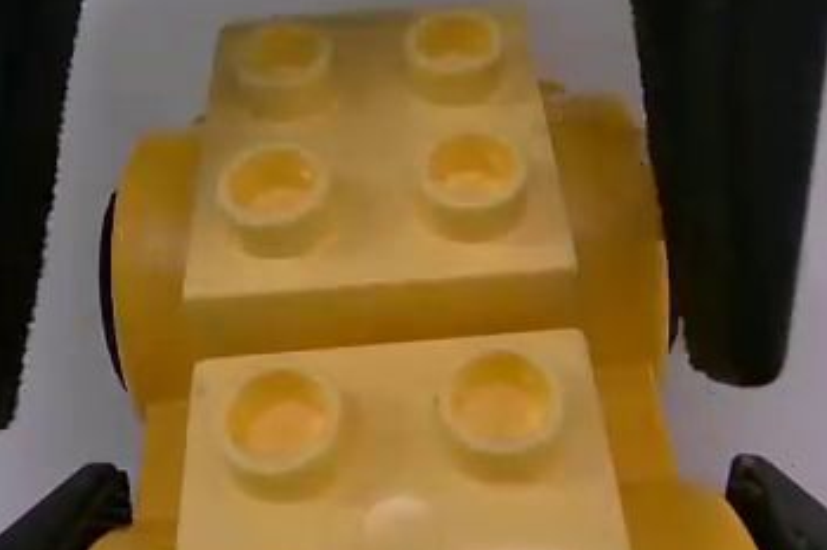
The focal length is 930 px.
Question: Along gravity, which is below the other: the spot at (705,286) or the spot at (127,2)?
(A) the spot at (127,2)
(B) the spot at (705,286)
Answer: (A)

